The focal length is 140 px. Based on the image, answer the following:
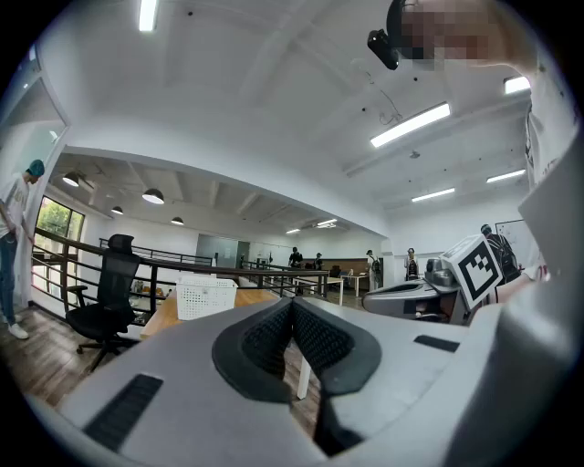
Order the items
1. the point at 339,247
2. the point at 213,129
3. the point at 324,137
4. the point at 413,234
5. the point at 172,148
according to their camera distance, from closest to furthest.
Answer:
1. the point at 172,148
2. the point at 213,129
3. the point at 324,137
4. the point at 413,234
5. the point at 339,247

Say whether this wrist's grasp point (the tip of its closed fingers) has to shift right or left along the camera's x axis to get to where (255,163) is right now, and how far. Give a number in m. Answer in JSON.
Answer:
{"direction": "left", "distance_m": 0.549}

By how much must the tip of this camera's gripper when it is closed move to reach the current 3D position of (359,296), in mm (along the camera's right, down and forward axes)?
(2391, 2258, 4163)

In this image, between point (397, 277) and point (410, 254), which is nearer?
point (410, 254)

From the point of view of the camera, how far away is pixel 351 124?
2.120 metres

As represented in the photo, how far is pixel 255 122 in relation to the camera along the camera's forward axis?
2055 millimetres

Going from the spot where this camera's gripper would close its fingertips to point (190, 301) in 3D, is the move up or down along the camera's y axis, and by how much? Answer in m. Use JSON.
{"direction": "down", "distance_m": 0.325}

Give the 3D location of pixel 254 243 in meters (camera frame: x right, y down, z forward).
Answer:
(-1.770, 0.625, 6.543)

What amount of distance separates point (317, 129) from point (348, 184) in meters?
1.616

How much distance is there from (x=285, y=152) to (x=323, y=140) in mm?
979

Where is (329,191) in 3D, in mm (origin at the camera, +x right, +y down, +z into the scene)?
(851, -871, 2861)

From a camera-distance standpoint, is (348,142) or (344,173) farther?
(344,173)

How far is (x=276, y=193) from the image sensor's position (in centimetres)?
208.4

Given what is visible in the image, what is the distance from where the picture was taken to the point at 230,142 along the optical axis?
1765 millimetres

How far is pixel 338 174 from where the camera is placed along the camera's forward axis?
125.87 inches

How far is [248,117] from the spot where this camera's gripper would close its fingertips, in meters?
2.909

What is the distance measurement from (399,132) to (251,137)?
2.216 meters

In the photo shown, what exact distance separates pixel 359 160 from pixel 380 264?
394.2cm

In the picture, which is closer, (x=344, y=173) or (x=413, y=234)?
(x=344, y=173)

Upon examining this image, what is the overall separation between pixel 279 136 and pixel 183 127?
1.643 m

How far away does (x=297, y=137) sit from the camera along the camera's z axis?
100.36 inches

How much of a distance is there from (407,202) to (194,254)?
9.404 m

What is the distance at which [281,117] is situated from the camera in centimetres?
217.0

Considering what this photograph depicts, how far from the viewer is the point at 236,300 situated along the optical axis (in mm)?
1094

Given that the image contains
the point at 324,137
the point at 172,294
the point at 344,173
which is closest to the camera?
the point at 172,294

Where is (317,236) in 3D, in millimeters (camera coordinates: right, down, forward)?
(1252, 262, 6426)

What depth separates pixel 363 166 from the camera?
2936 millimetres
